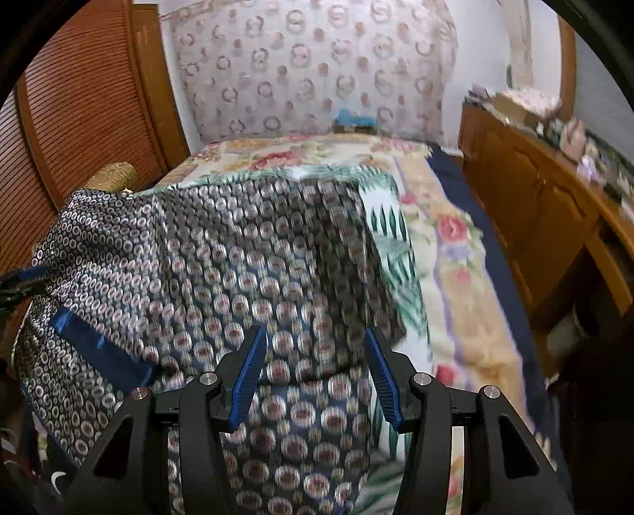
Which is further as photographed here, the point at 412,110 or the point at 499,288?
the point at 412,110

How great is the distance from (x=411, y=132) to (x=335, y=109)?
607mm

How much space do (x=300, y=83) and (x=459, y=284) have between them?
1.770m

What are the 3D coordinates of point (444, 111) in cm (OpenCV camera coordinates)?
(98.0, -123.3, 142.2)

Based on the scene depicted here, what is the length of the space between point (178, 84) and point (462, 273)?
2.447 meters

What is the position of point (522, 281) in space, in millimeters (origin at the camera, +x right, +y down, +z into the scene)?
(1050, 43, 951)

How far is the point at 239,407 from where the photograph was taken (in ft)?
0.226

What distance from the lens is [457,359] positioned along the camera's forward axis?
0.420 meters

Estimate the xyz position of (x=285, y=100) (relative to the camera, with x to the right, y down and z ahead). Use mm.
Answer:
(-234, -1323, 1584)

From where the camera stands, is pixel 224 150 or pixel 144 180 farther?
pixel 224 150

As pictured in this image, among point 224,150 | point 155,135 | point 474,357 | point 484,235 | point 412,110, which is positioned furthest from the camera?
point 412,110

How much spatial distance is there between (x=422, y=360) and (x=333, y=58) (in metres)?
1.945

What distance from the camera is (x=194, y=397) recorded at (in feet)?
0.211

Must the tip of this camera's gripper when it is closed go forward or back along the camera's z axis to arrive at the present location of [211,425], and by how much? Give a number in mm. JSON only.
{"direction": "back", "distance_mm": 72}

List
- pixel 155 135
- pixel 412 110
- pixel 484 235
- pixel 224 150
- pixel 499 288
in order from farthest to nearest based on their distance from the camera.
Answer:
pixel 412 110, pixel 224 150, pixel 155 135, pixel 484 235, pixel 499 288

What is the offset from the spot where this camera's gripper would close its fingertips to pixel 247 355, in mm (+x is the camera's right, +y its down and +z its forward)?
(-28, -5, -39)

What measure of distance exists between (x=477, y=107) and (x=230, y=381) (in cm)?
195.4

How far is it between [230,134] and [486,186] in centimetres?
203.6

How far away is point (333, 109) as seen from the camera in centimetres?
159.9

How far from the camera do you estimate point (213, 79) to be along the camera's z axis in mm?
1454

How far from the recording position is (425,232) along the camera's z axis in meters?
0.670

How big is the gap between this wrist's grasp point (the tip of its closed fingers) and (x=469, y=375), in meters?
0.433

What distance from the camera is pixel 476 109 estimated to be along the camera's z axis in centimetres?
116.9

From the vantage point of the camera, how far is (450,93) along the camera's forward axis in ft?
4.270

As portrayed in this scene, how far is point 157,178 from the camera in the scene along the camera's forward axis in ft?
3.506

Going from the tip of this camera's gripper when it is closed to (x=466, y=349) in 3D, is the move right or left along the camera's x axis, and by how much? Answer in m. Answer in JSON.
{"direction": "right", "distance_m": 0.308}
